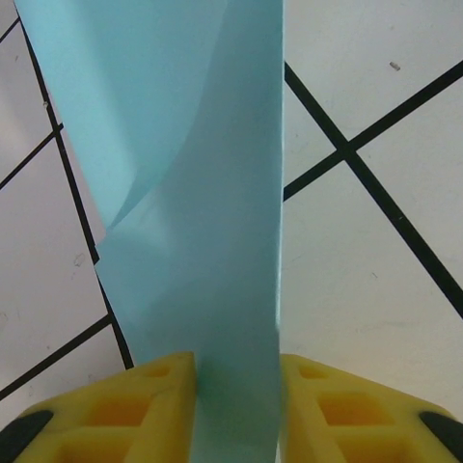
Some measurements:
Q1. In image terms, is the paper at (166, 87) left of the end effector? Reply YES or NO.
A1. YES.

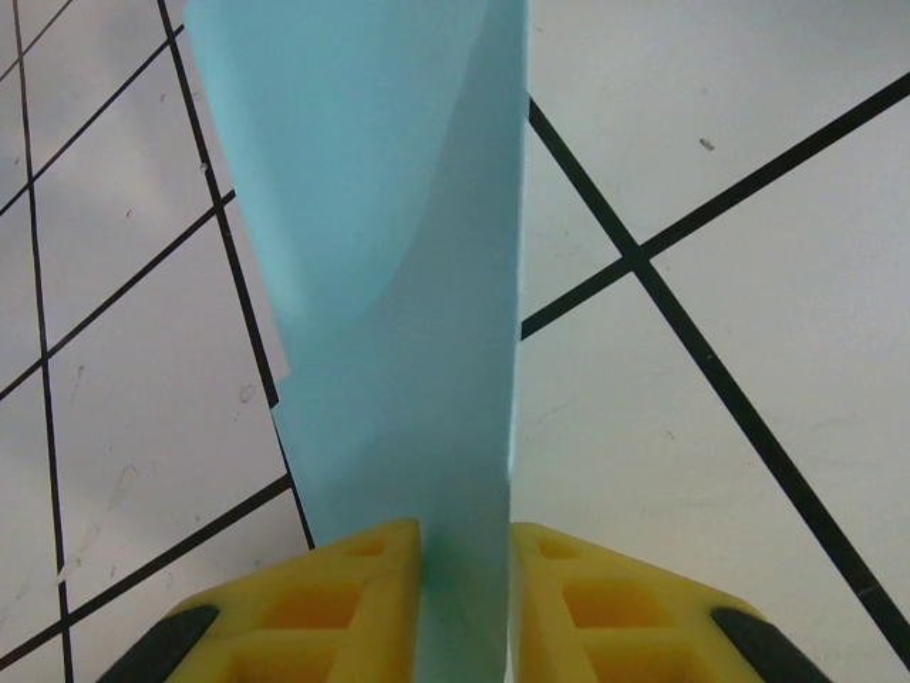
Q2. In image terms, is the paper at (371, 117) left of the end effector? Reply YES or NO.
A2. YES.

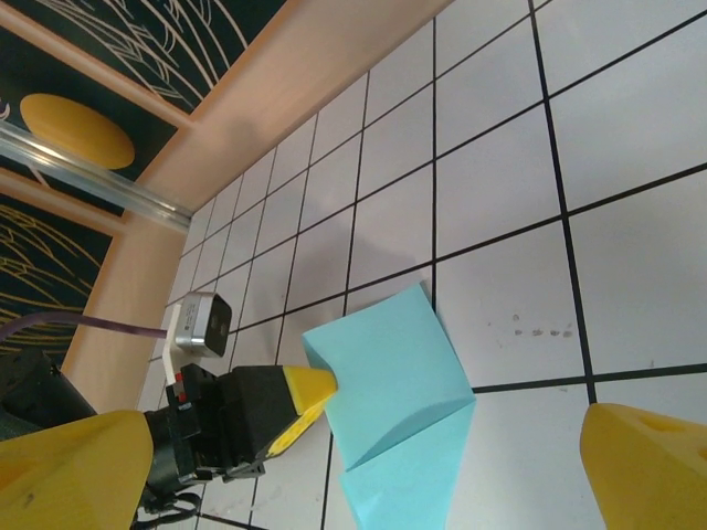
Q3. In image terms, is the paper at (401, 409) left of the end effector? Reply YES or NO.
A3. NO.

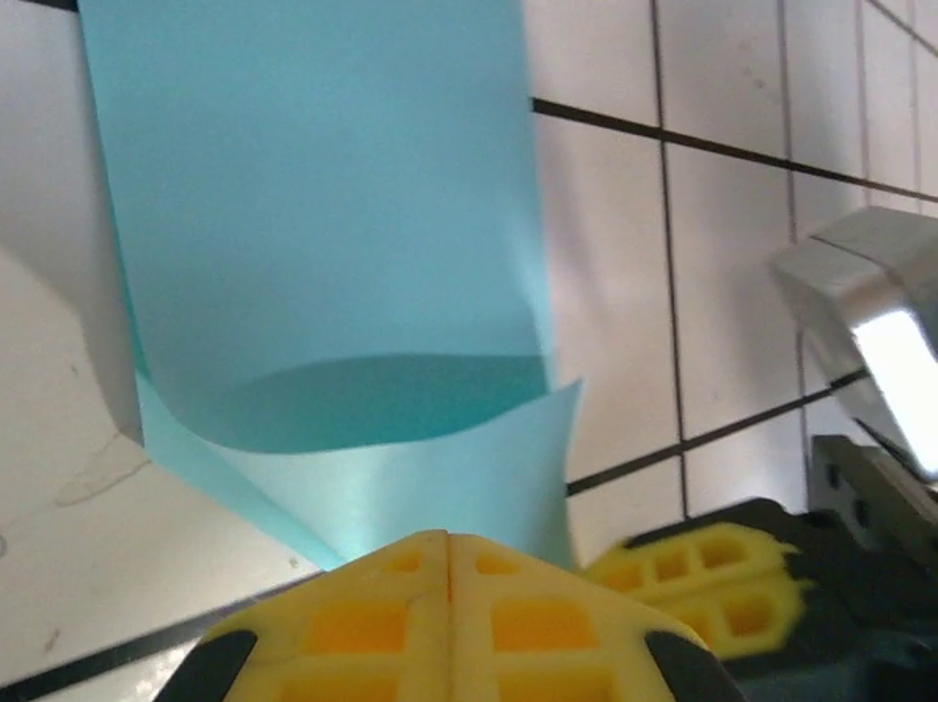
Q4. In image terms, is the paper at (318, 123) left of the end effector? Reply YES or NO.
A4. YES.

